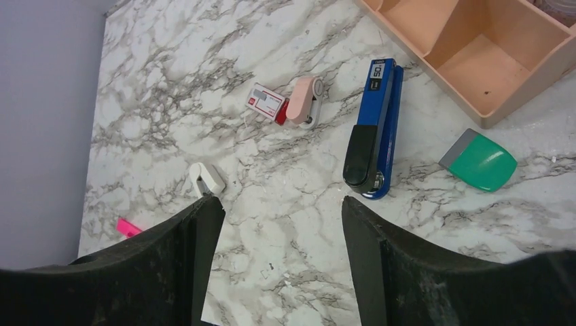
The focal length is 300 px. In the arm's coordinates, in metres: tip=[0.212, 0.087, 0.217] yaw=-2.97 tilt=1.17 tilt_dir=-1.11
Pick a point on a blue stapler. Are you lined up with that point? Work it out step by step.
Blue stapler: at (367, 173)
Where the gripper would land, going straight down: (393, 214)
Offset right in the picture ≈ -0.005 m
Offset up in the picture ≈ 0.037 m
Picture right, in the arm's axes = (cos(yaw), sin(yaw)) = (cos(-2.97), sin(-2.97)) = (-0.985, -0.171)
Picture up, in the arm's axes = (-sin(yaw), cos(yaw)) = (0.171, -0.985)
Move = offset right · picture right + offset up · picture up = -0.005 · (-0.985, -0.171) + 0.037 · (0.171, -0.985) = (0.011, -0.036) m
Goal = tip + move = (0.212, 0.087) + (0.011, -0.036) = (0.223, 0.051) m
Length of the move = √(0.011² + (-0.036)²) = 0.038 m
Lined up (within 0.02 m)? 0.038 ≥ 0.02, so no
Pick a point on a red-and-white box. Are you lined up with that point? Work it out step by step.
Red-and-white box: at (267, 102)
Where the gripper would land, going straight down: (393, 214)
Offset right in the picture ≈ -0.157 m
Offset up in the picture ≈ 0.161 m
Picture right, in the arm's axes = (cos(yaw), sin(yaw)) = (cos(-2.97), sin(-2.97)) = (-0.985, -0.171)
Picture up, in the arm's axes = (-sin(yaw), cos(yaw)) = (0.171, -0.985)
Move = offset right · picture right + offset up · picture up = -0.157 · (-0.985, -0.171) + 0.161 · (0.171, -0.985) = (0.182, -0.132) m
Goal = tip + move = (0.212, 0.087) + (0.182, -0.132) = (0.394, -0.045) m
Length of the move = √(0.182² + (-0.132)²) = 0.225 m
Lined up (within 0.02 m)? 0.225 ≥ 0.02, so no
